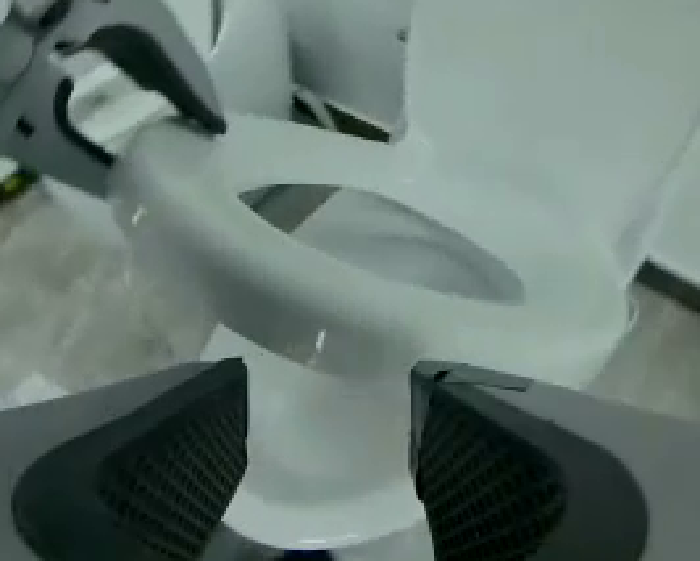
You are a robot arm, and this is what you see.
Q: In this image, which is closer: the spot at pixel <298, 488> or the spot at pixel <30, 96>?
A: the spot at pixel <30, 96>
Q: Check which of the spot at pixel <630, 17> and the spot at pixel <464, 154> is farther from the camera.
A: the spot at pixel <464, 154>
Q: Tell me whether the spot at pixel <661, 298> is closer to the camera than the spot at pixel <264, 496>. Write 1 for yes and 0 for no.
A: 0
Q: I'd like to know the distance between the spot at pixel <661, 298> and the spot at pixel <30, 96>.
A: 1109mm
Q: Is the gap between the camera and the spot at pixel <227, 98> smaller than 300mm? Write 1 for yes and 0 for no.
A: 0
